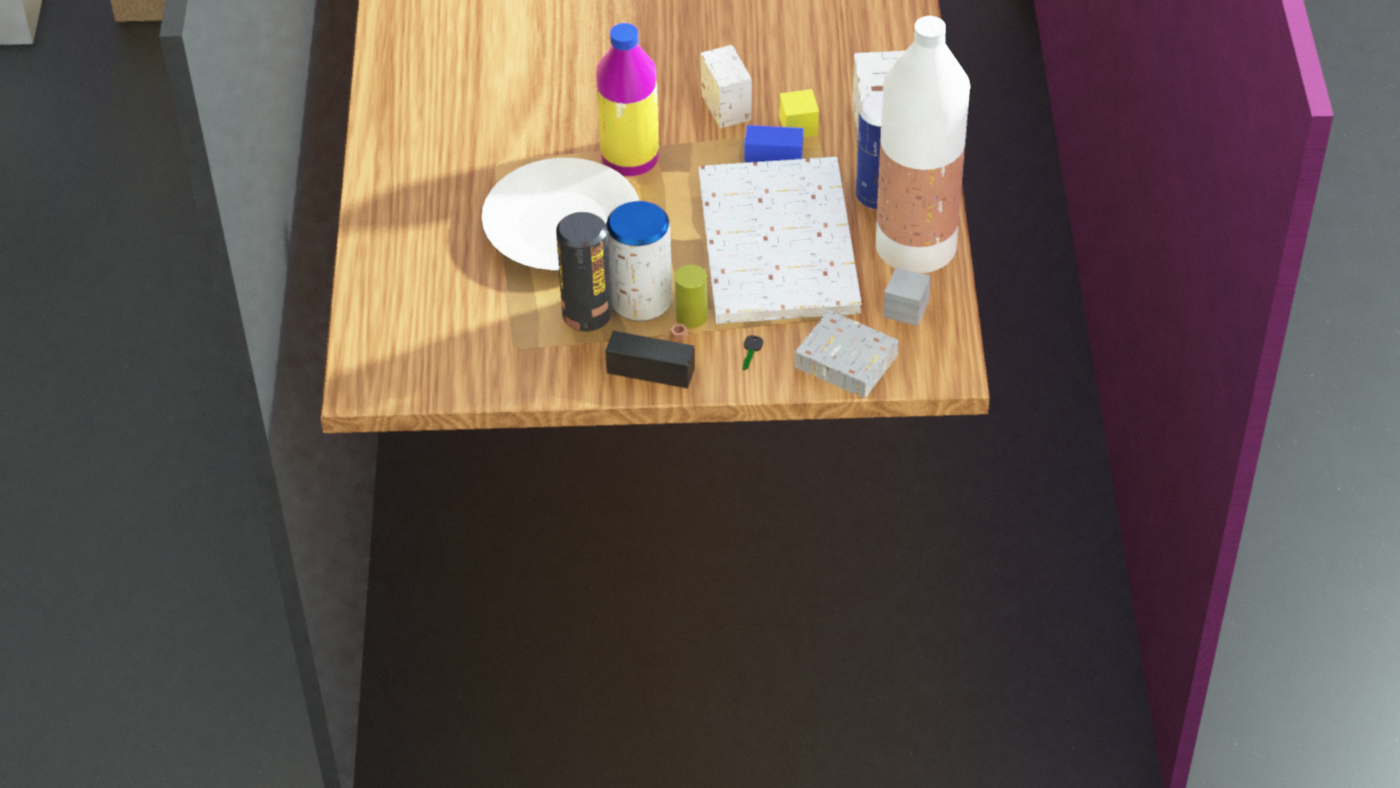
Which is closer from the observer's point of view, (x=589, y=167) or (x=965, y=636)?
(x=589, y=167)

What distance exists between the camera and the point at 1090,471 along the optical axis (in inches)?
146.21

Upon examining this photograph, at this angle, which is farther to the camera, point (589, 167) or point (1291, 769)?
point (1291, 769)

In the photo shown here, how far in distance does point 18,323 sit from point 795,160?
1.461 meters

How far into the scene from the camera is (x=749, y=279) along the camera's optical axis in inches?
112.91

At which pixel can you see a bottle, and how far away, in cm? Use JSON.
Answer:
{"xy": [627, 105], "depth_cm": 291.6}

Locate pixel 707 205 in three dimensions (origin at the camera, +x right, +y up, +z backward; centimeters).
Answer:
(0.8, 20.7, -294.3)

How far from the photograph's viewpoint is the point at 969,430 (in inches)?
148.28

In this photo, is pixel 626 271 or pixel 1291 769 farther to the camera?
pixel 1291 769

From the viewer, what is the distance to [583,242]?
8.994 ft

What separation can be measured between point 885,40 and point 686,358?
22.88 inches

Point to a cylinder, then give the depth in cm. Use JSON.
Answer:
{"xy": [691, 296], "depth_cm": 280.5}

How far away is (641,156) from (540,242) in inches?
6.15

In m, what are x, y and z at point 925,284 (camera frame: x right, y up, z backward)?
(0.238, 0.115, -2.827)

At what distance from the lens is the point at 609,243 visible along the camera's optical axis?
109.56 inches

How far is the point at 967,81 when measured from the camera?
274.3 cm

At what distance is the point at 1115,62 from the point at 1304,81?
108.1cm

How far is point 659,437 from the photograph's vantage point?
376.7cm

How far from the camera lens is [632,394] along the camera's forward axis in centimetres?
278.3
